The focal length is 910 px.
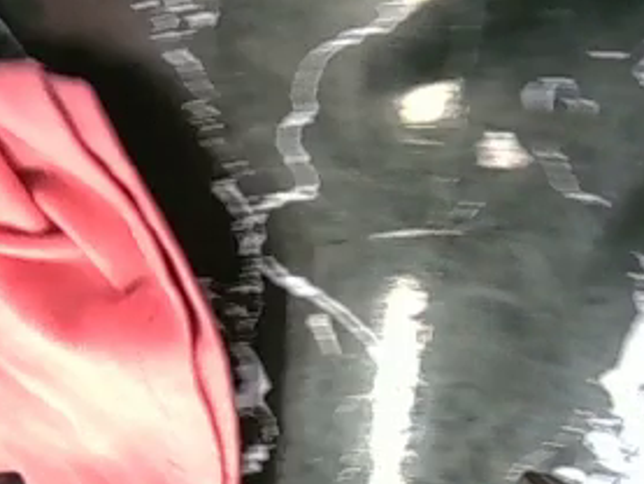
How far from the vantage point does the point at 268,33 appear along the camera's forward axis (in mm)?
165

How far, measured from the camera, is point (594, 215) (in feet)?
0.510

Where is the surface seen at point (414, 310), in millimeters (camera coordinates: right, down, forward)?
(19, 14, 186)

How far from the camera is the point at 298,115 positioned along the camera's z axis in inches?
6.79

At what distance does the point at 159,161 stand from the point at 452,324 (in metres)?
0.071

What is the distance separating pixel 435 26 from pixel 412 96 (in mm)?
13

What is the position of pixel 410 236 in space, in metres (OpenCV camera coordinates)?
(0.017, -0.001, 0.176)

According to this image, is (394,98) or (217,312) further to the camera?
(217,312)

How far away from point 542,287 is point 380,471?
7.7 centimetres

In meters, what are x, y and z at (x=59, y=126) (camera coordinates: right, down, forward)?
(-0.052, -0.022, 0.182)

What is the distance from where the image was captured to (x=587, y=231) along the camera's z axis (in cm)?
15.8

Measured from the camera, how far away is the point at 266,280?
202 mm

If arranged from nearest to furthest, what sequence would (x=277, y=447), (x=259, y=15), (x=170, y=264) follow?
(x=259, y=15) < (x=170, y=264) < (x=277, y=447)

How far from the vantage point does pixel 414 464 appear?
21.5cm

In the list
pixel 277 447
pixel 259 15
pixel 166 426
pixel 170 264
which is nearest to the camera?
pixel 259 15

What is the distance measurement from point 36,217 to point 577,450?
0.406 ft

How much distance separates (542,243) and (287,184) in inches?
2.01

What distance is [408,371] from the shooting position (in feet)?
0.648

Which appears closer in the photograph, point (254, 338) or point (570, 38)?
point (570, 38)

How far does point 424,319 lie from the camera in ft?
0.612

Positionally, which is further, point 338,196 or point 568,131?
point 338,196

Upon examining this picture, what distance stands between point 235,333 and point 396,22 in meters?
0.092

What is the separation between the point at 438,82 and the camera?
0.155m
